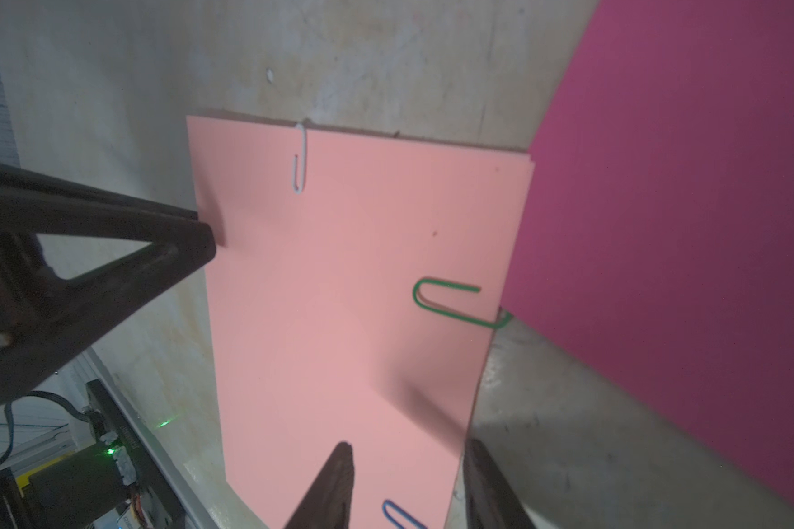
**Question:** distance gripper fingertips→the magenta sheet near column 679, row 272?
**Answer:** The fingertips are 8cm from the magenta sheet near column 679, row 272.

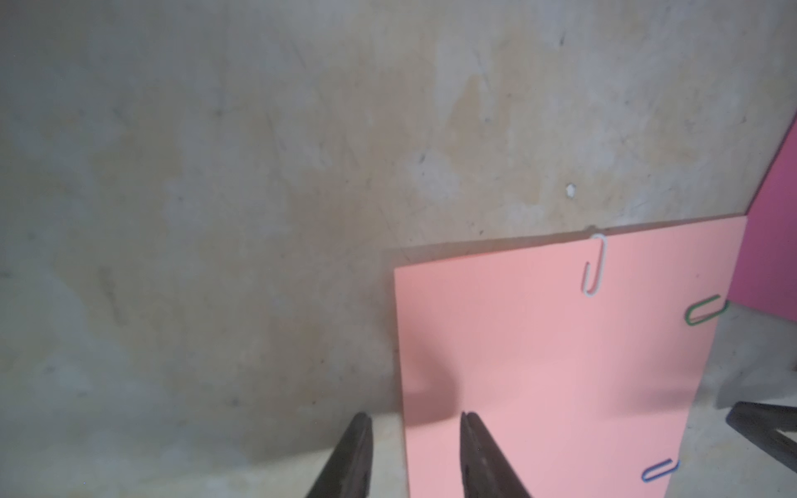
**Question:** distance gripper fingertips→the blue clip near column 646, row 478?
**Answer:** The fingertips are 15cm from the blue clip near column 646, row 478.

